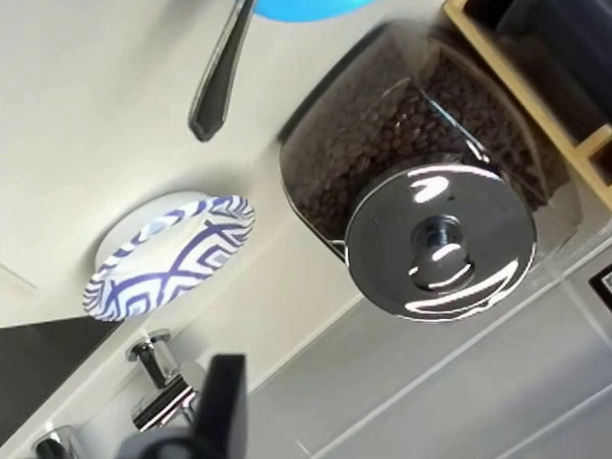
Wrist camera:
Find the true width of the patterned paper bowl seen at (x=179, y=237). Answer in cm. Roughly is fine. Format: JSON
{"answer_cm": 14}

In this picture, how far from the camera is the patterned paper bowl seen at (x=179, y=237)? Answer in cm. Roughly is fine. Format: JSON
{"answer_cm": 52}

